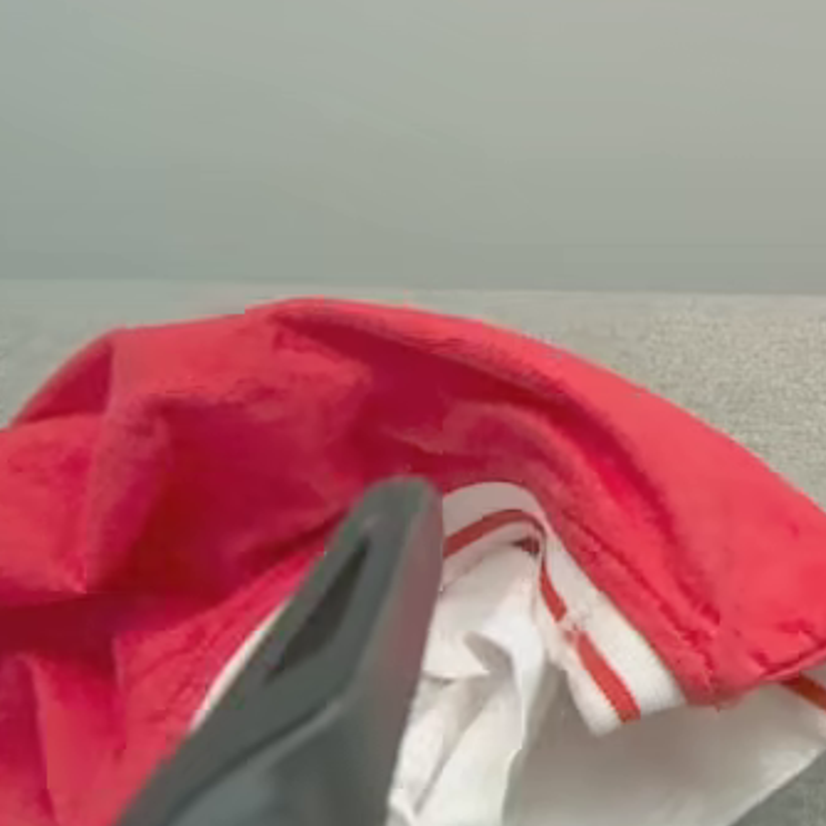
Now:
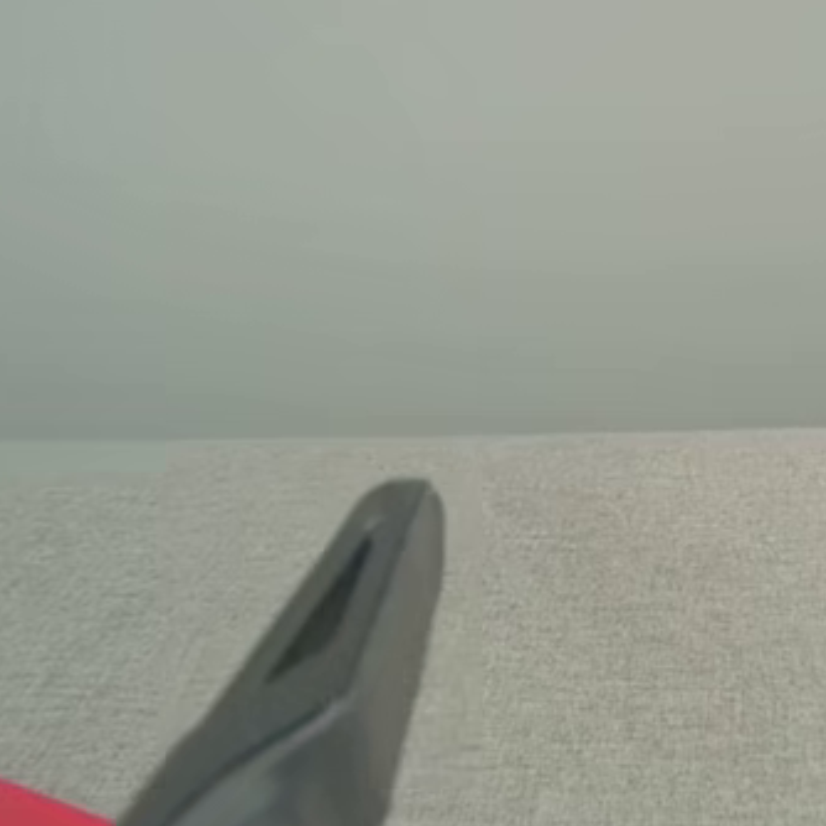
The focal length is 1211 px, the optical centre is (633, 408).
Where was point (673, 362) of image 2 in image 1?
[683, 248]
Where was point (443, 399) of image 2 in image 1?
[437, 281]
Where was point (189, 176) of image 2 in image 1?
[177, 23]
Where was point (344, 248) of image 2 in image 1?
[340, 110]
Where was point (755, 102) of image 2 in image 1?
out of view
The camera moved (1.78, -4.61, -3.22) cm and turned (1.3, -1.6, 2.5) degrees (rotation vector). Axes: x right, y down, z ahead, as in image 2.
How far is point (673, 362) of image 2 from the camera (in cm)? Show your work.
Same point in image 1: (683, 248)
Lens distortion: small
Corrected for the turn = (683, 248) rotated by (-1.3, 1.6, -2.5) degrees = (710, 273)
Shift in y = 273 - 362 = -89 px
Pixels from centre = 273 - 408 = -135 px
Depth = (focal length * move down - pixels from centre * move ahead) / shift = (1211 * (-4.61) - (-135) * (-3.22)) / (-89) = (-5582.71 - 434.7) / (-89) = -6017.41 / (-89) = 67.6 cm
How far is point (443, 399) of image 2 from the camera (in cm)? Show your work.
Same point in image 1: (437, 281)
Lens distortion: small
Corrected for the turn = (437, 281) rotated by (-1.3, 1.6, -2.5) degrees = (467, 317)
Shift in y = 317 - 399 = -82 px
Pixels from centre = 317 - 408 = -91 px
Depth = (focal length * move down - pixels from centre * move ahead) / shift = (1211 * (-4.61) - (-91) * (-3.22)) / (-82) = (-5582.71 - 293.02) / (-82) = -5875.73 / (-82) = 71.7 cm
